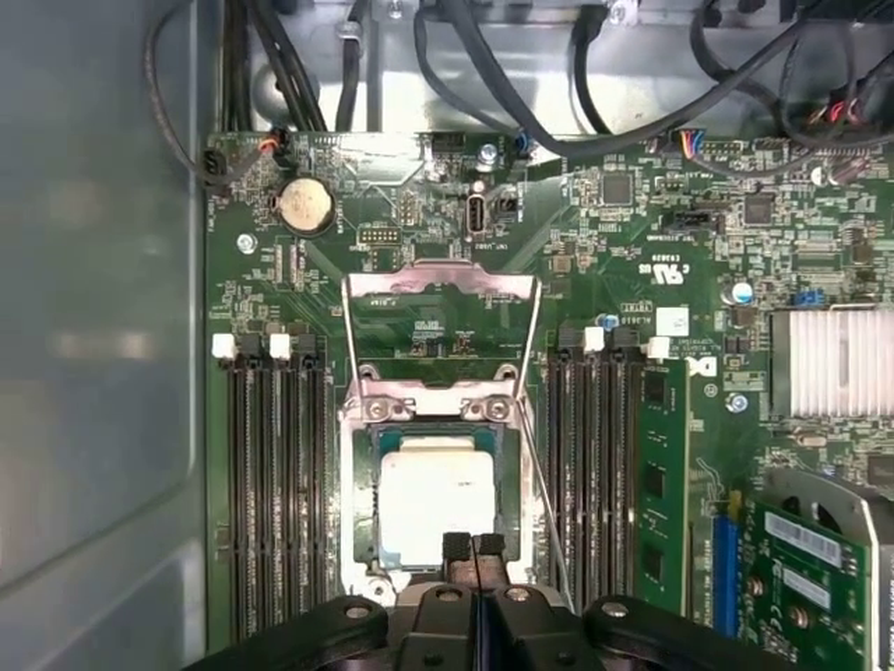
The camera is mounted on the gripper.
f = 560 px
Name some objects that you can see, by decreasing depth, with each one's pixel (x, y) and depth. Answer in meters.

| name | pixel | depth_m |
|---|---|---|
| black cable | [453, 99] | 0.233 |
| black cable | [351, 48] | 0.232 |
| black cable | [590, 21] | 0.228 |
| black cable | [310, 108] | 0.227 |
| black cable | [285, 83] | 0.225 |
| black memory slot | [560, 365] | 0.217 |
| green expansion card | [601, 366] | 0.216 |
| black memory slot | [292, 508] | 0.216 |
| black memory slot | [312, 411] | 0.215 |
| silver heatsink | [833, 362] | 0.214 |
| blue slot connector | [725, 557] | 0.214 |
| black memory slot | [236, 378] | 0.214 |
| black cable | [707, 60] | 0.209 |
| black cable | [159, 113] | 0.176 |
| black cable | [468, 20] | 0.156 |

